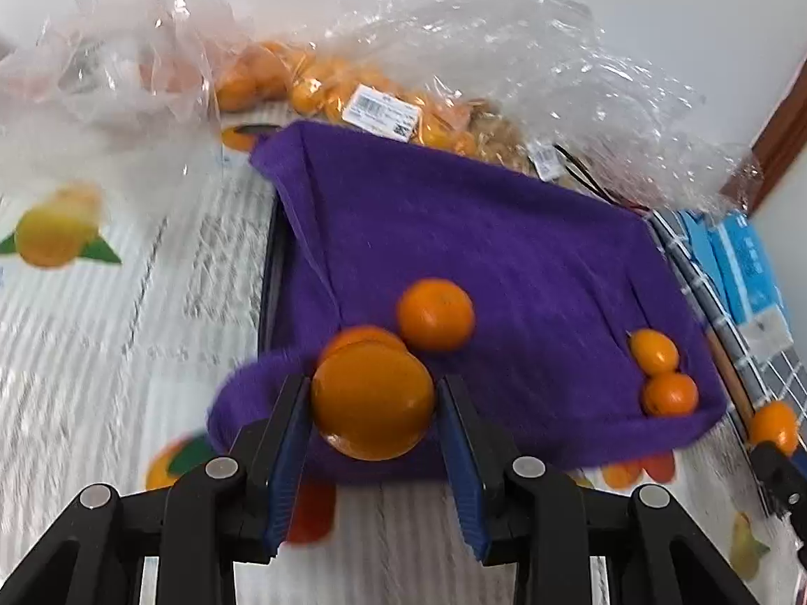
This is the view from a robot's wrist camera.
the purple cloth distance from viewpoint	12.1 inches.
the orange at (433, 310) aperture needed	1.6 inches.
